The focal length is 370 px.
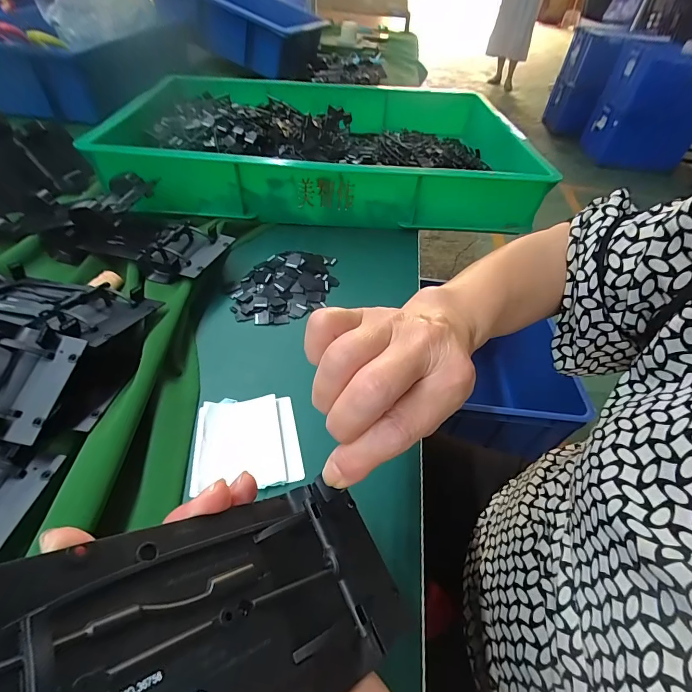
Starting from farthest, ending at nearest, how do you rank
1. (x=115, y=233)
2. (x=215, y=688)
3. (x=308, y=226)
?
(x=308, y=226)
(x=115, y=233)
(x=215, y=688)

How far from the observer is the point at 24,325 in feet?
0.888

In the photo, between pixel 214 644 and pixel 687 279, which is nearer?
pixel 214 644

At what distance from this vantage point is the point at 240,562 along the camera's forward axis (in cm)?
13.4

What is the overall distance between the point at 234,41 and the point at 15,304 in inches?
37.54

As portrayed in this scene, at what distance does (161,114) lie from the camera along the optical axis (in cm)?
52.6

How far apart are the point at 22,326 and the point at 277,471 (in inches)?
8.39

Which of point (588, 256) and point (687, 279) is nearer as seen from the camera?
point (687, 279)

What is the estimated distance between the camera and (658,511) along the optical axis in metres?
0.202

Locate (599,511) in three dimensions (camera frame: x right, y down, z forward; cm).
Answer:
(15.3, 10.0, 22.5)

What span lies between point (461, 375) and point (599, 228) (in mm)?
217

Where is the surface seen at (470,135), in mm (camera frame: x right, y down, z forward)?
(229, -388, 688)

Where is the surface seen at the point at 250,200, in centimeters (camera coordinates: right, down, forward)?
(-11.6, -17.5, 45.0)

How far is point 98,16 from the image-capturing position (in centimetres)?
71.7

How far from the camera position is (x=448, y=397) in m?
0.166

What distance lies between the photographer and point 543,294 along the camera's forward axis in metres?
0.294

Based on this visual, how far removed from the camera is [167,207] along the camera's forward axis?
1.471ft

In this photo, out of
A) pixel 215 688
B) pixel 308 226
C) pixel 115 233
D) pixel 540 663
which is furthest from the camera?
pixel 308 226

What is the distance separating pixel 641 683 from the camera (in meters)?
0.179

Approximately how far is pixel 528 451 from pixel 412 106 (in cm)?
81.9

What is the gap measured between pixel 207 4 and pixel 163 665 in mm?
1210

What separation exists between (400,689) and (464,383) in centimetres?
15.1

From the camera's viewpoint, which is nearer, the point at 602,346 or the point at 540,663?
the point at 540,663
